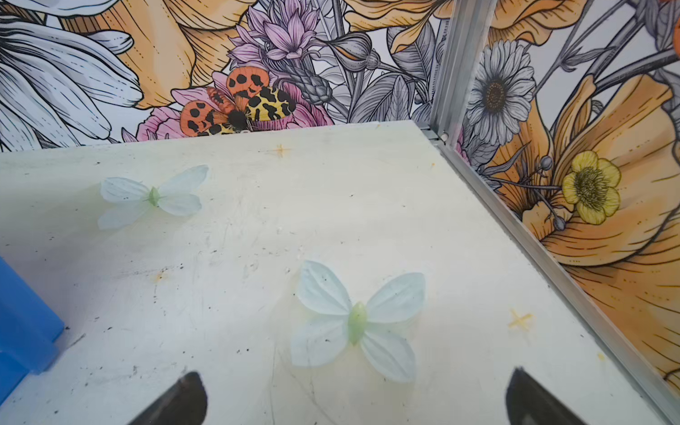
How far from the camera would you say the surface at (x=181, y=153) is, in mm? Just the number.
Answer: 372
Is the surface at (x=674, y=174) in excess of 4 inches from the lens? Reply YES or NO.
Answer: YES
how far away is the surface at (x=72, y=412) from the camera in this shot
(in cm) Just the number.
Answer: 18.3
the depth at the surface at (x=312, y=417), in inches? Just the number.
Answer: 7.1
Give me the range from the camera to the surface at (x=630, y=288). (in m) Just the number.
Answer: 0.254
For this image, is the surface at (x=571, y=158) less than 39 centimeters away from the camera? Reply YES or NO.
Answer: YES
